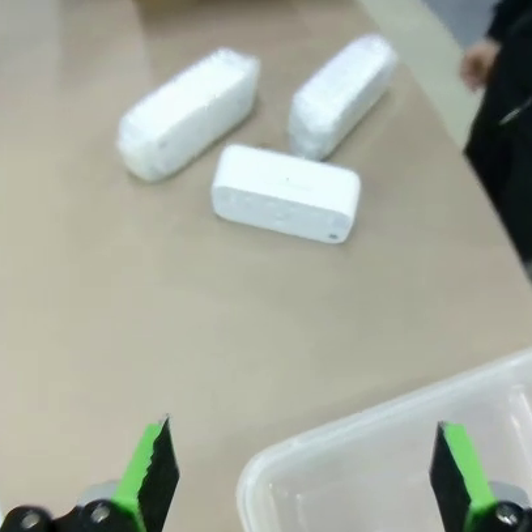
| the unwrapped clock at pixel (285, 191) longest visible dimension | 13 cm |
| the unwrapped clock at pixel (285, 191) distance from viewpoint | 42 cm |
